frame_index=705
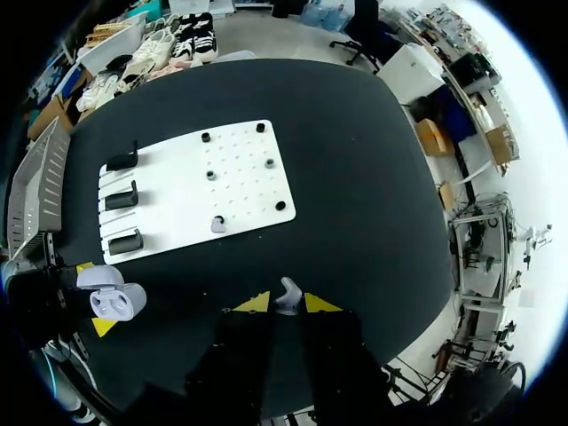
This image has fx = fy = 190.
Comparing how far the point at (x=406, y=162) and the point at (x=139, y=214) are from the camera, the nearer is the point at (x=139, y=214).
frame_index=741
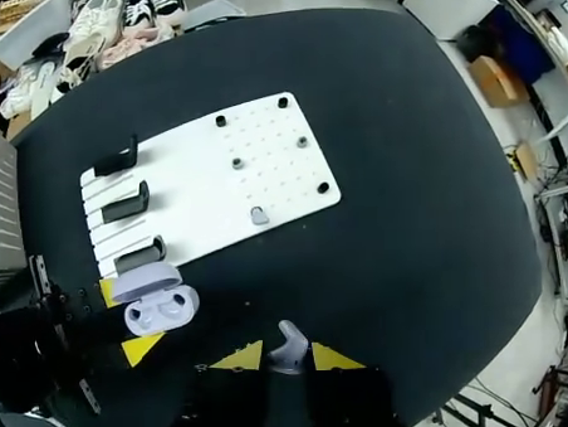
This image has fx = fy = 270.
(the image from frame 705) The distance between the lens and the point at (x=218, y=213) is 0.226 m.
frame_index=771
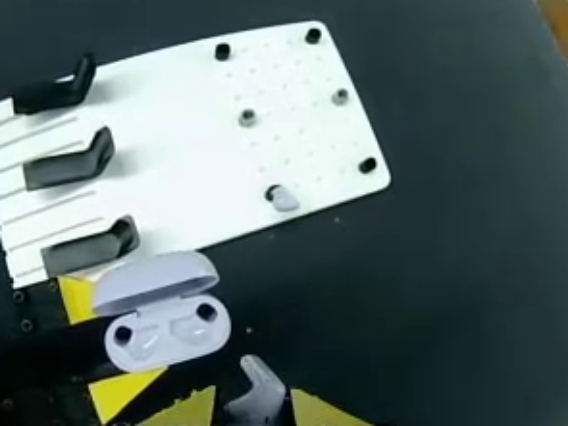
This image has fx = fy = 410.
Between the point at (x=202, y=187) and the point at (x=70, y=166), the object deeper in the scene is the point at (x=202, y=187).
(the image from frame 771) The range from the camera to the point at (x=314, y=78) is 0.322 m.
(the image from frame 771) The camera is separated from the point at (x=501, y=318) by 0.342 m.
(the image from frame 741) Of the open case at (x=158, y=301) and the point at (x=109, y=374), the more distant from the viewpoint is the point at (x=109, y=374).
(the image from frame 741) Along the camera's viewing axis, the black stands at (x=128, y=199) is 0.253 m out.
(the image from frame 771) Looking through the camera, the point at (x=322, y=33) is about 0.333 m away.
